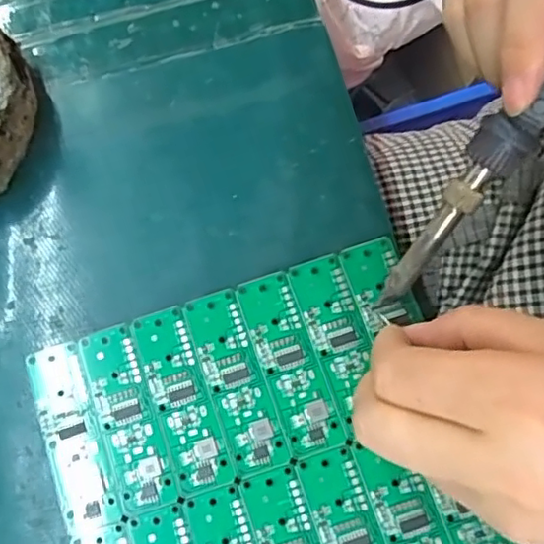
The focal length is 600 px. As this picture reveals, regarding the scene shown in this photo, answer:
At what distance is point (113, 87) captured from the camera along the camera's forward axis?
261 millimetres

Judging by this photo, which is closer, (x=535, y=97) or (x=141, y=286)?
(x=535, y=97)

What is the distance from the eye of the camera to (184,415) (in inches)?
8.78

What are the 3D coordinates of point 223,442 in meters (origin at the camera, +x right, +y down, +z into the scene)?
(-0.019, 0.064, 0.221)

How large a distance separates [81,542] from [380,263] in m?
0.153

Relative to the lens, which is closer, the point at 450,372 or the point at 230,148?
the point at 450,372

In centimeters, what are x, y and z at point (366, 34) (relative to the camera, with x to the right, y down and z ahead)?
(10.8, -27.7, 71.0)

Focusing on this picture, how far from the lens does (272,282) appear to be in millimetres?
236

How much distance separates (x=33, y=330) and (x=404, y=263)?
15.0 cm

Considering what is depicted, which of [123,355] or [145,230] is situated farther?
[145,230]

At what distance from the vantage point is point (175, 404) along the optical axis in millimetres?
224

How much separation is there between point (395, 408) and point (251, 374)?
0.063 metres

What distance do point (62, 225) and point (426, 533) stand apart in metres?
0.186

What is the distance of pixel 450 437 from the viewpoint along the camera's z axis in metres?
0.171

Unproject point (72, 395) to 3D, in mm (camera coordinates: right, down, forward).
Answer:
(-77, 47, 222)

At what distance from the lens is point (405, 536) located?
0.217m

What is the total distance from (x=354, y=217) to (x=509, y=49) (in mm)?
88

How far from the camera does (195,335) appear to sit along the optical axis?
0.230 metres

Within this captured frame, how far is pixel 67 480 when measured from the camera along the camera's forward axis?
0.705ft

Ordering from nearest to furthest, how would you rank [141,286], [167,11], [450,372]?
1. [450,372]
2. [141,286]
3. [167,11]

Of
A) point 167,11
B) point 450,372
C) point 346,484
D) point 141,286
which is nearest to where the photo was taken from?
point 450,372

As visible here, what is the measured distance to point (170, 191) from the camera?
254 millimetres

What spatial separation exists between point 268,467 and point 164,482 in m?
0.039
